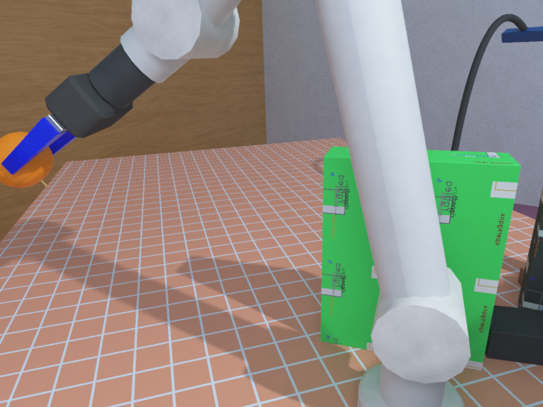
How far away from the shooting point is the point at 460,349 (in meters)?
0.334

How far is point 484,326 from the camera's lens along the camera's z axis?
1.548 ft

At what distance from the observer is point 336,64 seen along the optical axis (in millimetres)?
313

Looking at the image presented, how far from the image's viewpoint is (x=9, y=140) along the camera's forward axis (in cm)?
47.1

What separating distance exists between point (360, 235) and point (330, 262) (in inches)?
2.10

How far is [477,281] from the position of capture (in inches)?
17.95

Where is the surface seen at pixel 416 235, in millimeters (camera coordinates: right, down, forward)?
(120, 27, 331)

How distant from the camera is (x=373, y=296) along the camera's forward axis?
1.651 feet

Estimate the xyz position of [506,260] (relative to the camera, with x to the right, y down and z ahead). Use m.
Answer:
(0.440, 0.108, 0.747)

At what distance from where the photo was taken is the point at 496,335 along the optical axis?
0.499 meters

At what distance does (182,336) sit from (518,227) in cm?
75.8

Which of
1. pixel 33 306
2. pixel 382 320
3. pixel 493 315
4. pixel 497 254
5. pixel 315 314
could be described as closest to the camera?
pixel 382 320

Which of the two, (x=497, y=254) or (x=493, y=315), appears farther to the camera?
(x=493, y=315)

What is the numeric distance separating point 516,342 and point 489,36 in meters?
0.633

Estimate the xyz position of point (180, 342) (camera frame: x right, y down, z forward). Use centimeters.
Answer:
(-12.8, 19.6, 55.8)

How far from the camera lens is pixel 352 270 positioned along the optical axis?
0.500m

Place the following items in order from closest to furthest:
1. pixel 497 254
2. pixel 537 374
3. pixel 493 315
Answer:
pixel 497 254 < pixel 537 374 < pixel 493 315

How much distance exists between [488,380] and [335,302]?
0.657 feet

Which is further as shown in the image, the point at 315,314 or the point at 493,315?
the point at 315,314

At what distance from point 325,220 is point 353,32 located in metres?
0.244

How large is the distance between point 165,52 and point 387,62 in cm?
23.0

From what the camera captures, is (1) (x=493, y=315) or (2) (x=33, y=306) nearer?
(1) (x=493, y=315)

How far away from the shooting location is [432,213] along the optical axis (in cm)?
33.5
